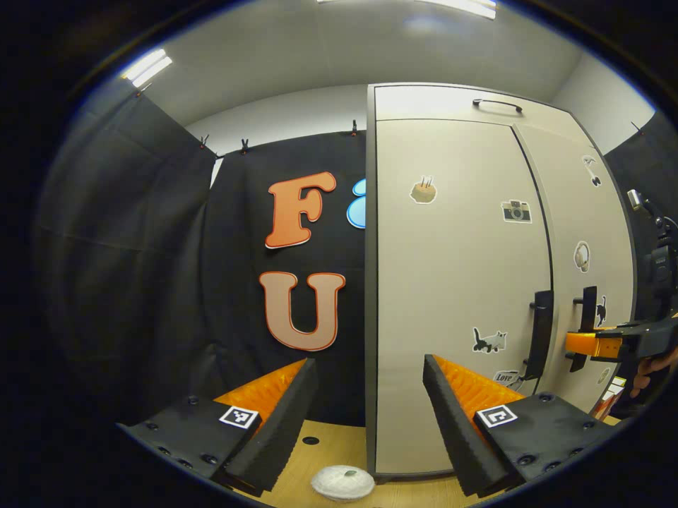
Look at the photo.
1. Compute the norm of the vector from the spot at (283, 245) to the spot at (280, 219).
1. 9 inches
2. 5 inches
2. 5 inches
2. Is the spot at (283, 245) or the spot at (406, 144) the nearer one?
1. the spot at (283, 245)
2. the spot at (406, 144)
2. the spot at (406, 144)
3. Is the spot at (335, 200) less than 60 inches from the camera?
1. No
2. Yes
2. Yes
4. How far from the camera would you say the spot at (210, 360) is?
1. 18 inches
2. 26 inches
2. 26 inches
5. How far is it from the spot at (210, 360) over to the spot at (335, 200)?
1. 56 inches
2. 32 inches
2. 32 inches
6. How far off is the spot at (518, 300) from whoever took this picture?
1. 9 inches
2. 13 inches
1. 9 inches
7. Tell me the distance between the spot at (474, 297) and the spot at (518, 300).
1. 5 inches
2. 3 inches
2. 3 inches
